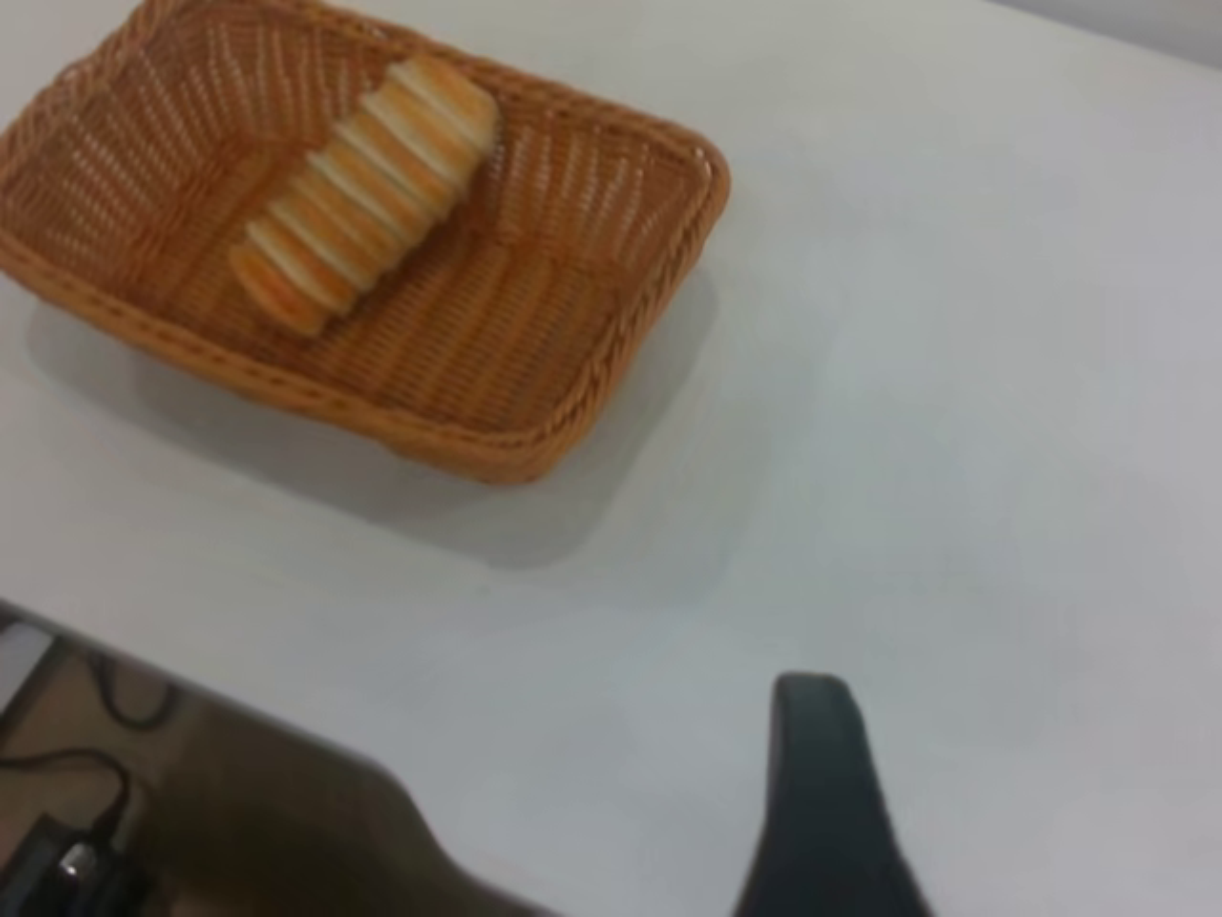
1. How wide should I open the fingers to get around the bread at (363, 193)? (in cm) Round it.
approximately 6 centimetres
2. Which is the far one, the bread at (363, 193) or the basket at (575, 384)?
the bread
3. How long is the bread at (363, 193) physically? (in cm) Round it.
approximately 14 centimetres
